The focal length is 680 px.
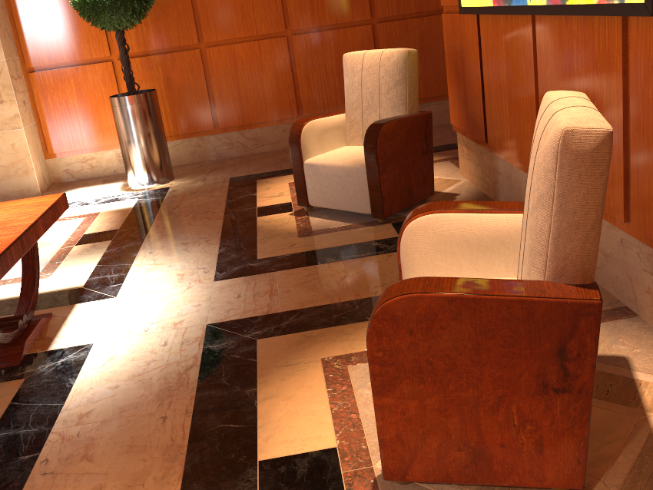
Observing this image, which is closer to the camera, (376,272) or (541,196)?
(541,196)

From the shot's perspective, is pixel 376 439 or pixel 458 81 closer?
pixel 376 439

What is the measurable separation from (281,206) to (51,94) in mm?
2854

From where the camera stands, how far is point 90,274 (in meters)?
3.90

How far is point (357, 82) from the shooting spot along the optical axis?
4347mm

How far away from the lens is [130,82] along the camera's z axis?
560 cm

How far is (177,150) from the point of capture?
6.44m

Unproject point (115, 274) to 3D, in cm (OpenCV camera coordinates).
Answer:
(-119, 16, 384)

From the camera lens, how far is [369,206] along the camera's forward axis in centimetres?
405

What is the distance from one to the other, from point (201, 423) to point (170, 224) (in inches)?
97.7

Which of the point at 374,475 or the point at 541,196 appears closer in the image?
the point at 541,196

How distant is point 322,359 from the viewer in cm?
264

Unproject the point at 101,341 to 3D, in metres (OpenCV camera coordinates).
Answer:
(-1.00, 0.43, 3.05)

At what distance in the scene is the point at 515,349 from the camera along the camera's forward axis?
1662 mm

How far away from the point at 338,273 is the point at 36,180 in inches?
149

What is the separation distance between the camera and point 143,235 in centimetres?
448

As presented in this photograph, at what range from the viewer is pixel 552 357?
5.40 feet

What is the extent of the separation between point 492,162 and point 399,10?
2.71 metres

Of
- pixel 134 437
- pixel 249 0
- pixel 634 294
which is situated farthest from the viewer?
pixel 249 0

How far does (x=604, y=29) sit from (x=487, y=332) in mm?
1374

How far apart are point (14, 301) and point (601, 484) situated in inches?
119

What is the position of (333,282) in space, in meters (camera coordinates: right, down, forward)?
(0.04, 0.18, 3.32)

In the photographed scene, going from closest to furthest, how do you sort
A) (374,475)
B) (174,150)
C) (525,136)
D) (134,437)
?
(374,475) → (134,437) → (525,136) → (174,150)
